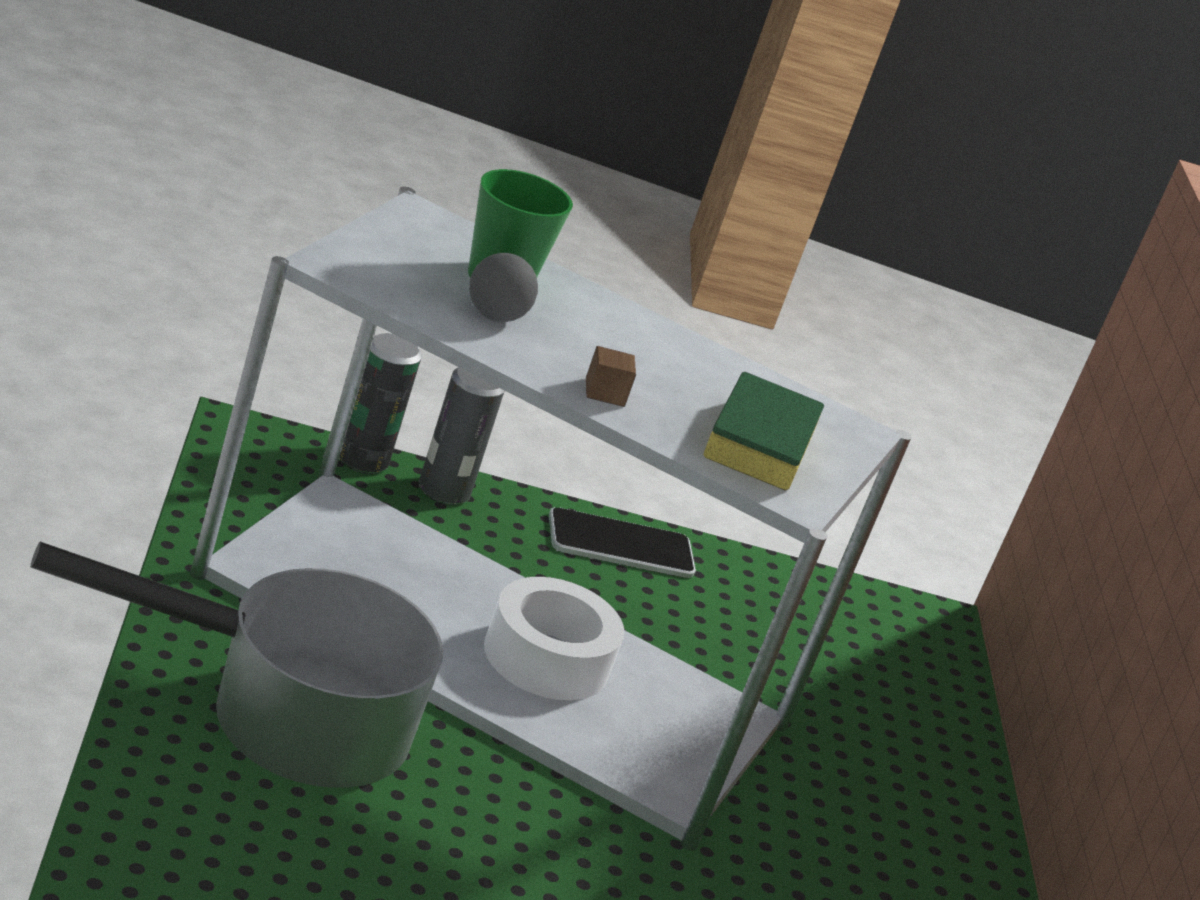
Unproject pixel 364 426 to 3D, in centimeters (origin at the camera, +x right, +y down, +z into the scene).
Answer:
(-22.7, -2.3, 229.4)

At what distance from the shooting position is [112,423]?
12.046 ft

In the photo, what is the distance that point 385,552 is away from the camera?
2195 mm

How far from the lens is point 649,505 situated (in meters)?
3.95

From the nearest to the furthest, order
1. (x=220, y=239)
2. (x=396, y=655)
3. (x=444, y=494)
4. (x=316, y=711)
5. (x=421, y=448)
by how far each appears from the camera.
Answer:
1. (x=316, y=711)
2. (x=396, y=655)
3. (x=444, y=494)
4. (x=421, y=448)
5. (x=220, y=239)

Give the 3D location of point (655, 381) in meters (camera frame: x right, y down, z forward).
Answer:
(0.046, -0.056, 1.963)

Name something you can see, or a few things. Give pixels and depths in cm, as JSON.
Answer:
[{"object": "cube", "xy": [610, 376], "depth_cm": 189.4}, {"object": "sponge", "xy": [763, 430], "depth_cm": 188.2}]

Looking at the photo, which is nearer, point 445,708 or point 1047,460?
point 445,708

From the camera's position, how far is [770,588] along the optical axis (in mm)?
2369

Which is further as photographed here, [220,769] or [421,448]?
[421,448]

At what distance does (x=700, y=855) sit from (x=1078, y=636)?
0.42m

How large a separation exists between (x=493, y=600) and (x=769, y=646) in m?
0.38

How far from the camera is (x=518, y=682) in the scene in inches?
81.83

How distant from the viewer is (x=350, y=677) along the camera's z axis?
2035 millimetres

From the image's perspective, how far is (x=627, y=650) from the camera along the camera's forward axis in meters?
2.18

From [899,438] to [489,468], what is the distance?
1935mm

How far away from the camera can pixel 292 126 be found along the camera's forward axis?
188.39 inches

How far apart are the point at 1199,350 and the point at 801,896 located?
57.7 cm
